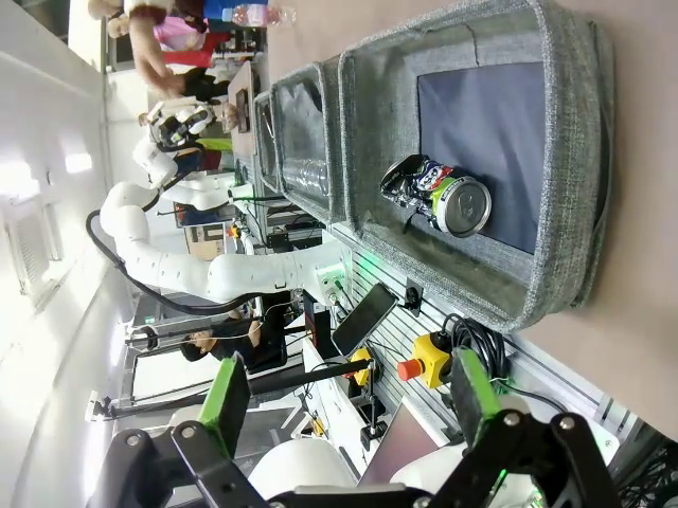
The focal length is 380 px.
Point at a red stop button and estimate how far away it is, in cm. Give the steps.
Position in the image: (408, 368)
Edges: (397, 373), (423, 366)
Apparent span = √((423 − 397)² + (373 − 366)²) = 27 px
Real span ≈ 5.0 cm
Depth = focal length × real span / apparent span = 380 × 5.0 / 27 = 70.4 cm
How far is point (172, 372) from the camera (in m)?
3.792
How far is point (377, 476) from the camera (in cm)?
81.0
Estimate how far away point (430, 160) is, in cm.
40.6
